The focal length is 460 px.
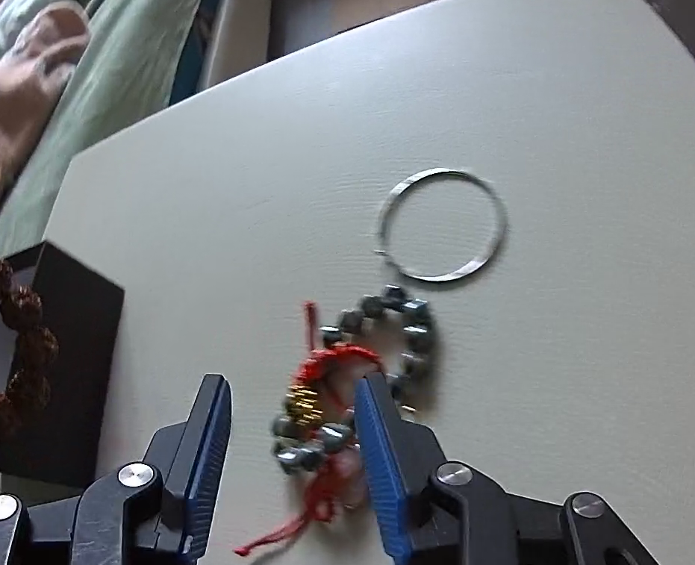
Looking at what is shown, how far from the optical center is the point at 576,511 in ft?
0.226

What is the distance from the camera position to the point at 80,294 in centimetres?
20.7

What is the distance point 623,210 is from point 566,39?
10.1cm

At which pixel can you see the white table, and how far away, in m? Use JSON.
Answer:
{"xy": [616, 393], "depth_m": 0.126}

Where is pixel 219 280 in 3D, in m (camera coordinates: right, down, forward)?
(-0.060, -0.001, 0.213)

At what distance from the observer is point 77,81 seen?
0.449 meters

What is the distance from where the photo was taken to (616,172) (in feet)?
0.506

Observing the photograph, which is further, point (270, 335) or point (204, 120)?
point (204, 120)

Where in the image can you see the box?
[65, 355]

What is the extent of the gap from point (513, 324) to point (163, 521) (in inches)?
4.89

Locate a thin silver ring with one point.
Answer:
[439,276]

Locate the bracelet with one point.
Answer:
(22, 307)

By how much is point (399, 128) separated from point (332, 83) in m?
0.061

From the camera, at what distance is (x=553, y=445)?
12.9 cm

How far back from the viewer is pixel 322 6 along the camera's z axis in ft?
3.664

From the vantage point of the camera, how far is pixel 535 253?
15.8 centimetres

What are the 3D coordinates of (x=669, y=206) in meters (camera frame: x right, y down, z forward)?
(0.122, -0.027, 0.140)

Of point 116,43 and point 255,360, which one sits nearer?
point 255,360

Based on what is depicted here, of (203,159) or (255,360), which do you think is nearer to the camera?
(255,360)

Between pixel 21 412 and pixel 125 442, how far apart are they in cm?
6.2

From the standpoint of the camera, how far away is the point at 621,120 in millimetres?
161
